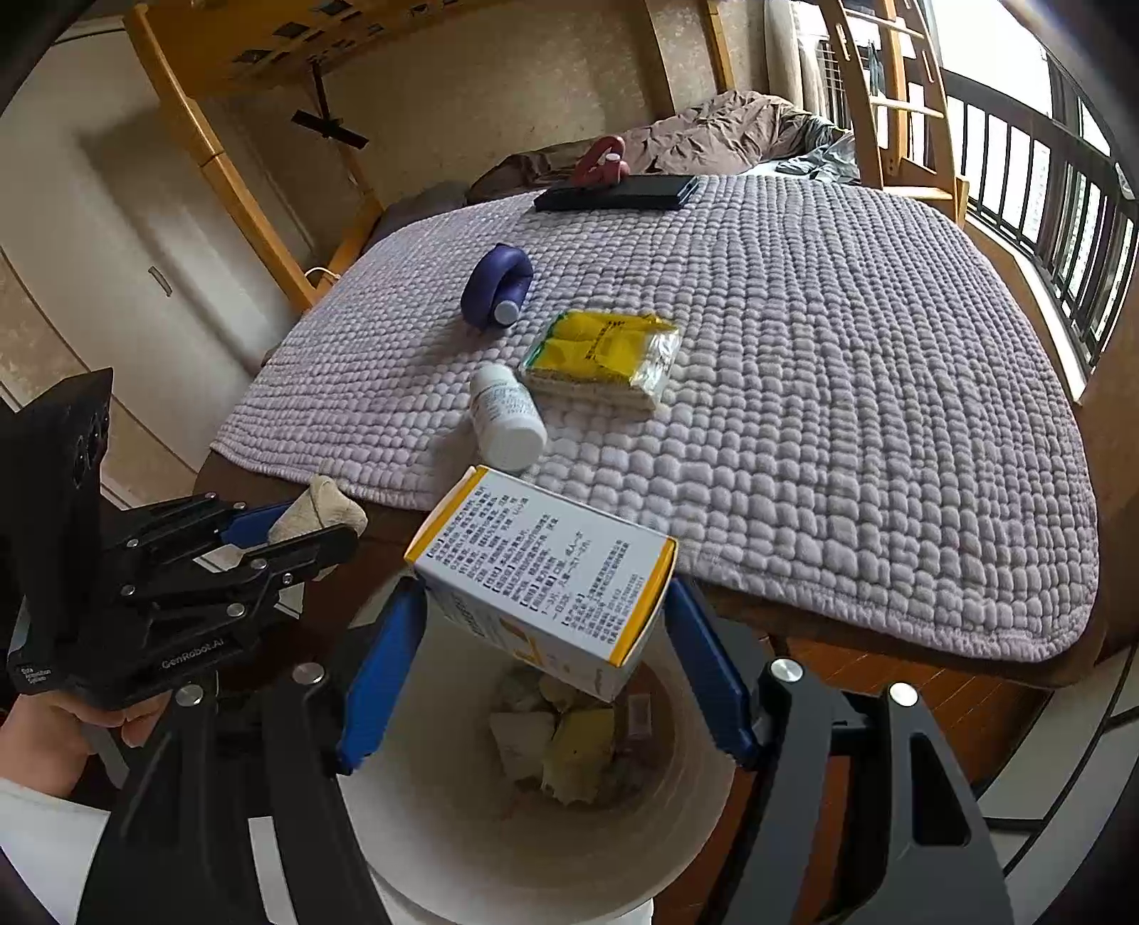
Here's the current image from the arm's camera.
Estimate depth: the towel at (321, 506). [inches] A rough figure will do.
approx. 7 in
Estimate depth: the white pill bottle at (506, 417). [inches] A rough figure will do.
approx. 8 in
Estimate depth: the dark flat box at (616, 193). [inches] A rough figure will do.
approx. 14 in
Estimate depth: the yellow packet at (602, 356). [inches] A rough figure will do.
approx. 8 in
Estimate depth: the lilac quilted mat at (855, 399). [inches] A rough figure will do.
approx. 7 in
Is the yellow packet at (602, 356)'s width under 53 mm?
no
